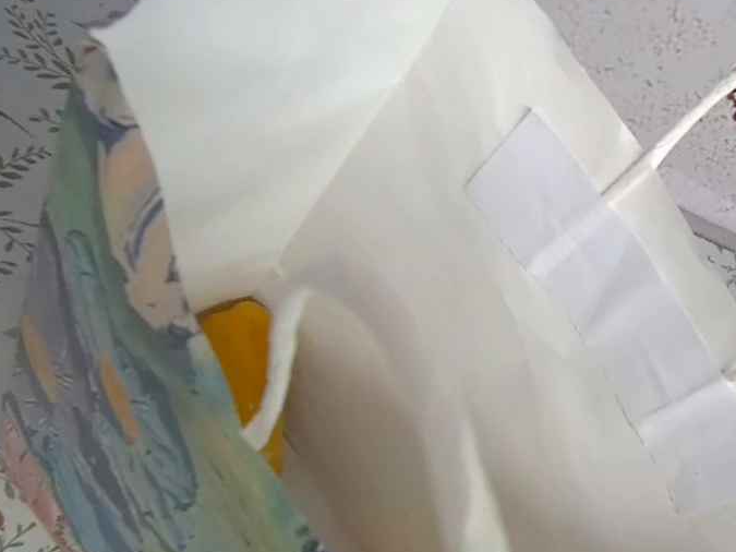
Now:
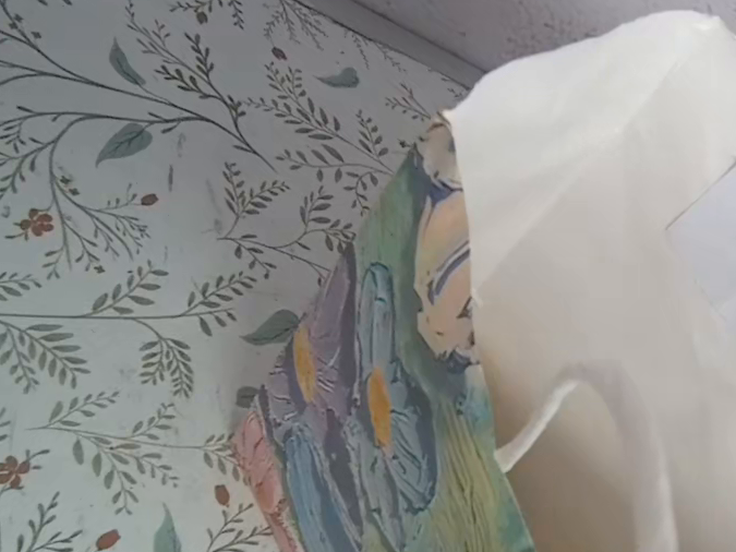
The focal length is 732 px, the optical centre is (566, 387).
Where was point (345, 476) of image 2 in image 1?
[109, 480]
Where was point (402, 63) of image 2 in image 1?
hidden
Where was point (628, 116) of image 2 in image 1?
[401, 55]
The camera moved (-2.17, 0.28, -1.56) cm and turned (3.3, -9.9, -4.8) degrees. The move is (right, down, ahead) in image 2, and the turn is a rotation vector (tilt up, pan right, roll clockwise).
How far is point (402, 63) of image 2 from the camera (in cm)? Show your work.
In image 1: hidden, so can't triangulate
Estimated depth ≈ 48.8 cm
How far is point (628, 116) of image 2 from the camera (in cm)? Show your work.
In image 1: (401, 55)
Lens distortion: small, but non-square pixels can throw off triangulation
Estimated depth ≈ 22.2 cm
